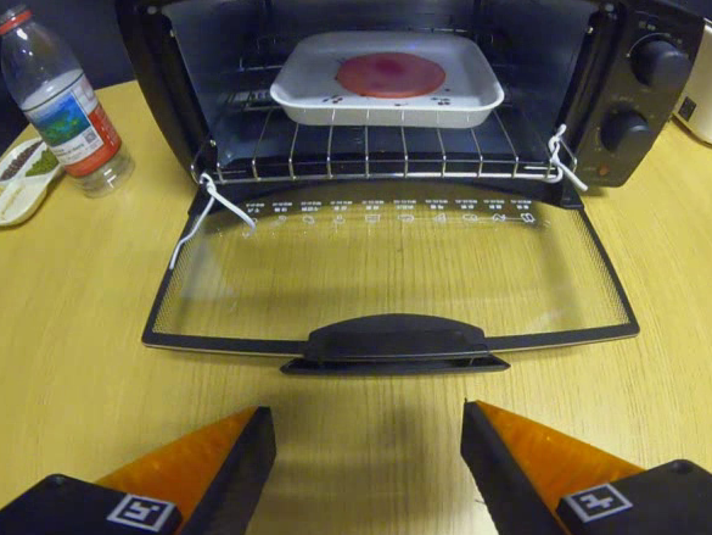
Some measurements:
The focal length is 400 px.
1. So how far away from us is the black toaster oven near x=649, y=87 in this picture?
16.2 cm
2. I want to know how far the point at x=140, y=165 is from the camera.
32.2 cm
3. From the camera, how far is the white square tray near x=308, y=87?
23.5 cm
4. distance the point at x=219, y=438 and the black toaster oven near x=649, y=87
29.0 cm
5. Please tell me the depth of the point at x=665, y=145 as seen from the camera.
30.6 cm
